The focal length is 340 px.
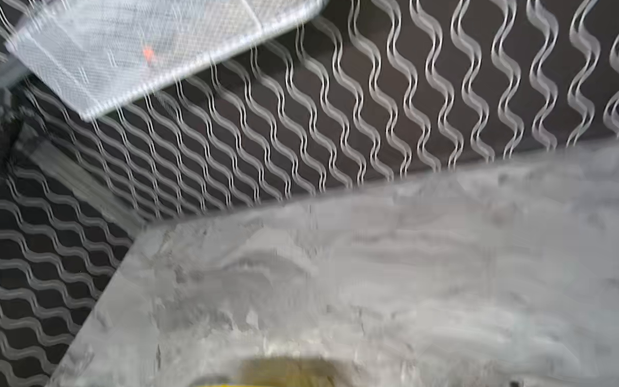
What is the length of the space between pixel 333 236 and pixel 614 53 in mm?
424

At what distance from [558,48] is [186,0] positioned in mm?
421

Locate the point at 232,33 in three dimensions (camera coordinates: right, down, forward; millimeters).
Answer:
(-74, -146, 355)

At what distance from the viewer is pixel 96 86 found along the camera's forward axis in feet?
1.527

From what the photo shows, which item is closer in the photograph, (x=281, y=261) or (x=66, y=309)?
(x=281, y=261)

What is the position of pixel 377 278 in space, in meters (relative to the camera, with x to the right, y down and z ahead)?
(0.096, 0.113, 0.464)

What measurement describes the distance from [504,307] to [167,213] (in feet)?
2.625

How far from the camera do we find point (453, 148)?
531mm

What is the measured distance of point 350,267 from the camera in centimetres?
50.0

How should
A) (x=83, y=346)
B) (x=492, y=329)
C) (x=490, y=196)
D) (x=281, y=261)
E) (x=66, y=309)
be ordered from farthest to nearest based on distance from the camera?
(x=66, y=309)
(x=83, y=346)
(x=281, y=261)
(x=490, y=196)
(x=492, y=329)

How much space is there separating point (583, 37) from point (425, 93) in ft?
0.616

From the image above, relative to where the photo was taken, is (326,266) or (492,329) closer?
(492,329)

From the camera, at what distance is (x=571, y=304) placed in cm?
32.6

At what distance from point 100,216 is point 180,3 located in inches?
28.17

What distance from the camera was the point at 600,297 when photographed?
12.50 inches

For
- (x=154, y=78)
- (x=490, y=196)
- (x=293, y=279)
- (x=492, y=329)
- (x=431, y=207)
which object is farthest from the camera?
(x=293, y=279)

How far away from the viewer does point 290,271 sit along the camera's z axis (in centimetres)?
55.7

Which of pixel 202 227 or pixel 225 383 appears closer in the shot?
pixel 225 383

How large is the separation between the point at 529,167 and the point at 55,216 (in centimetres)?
96.5

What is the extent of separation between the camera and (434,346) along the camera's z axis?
14.51 inches

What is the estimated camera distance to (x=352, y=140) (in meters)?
0.583

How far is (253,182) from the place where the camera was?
73.1cm

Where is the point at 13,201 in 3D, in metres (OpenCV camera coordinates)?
(-0.621, 0.019, 0.770)
